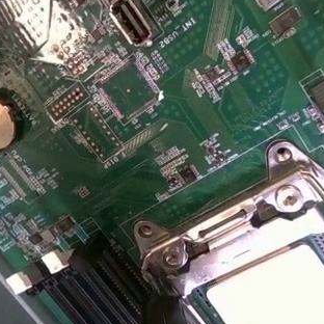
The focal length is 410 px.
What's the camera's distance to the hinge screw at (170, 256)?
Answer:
15.0 cm.
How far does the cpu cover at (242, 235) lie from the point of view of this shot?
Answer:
14.1 cm.
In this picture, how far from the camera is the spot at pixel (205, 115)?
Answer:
13.6 cm.
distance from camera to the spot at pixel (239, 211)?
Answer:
13.9 cm.
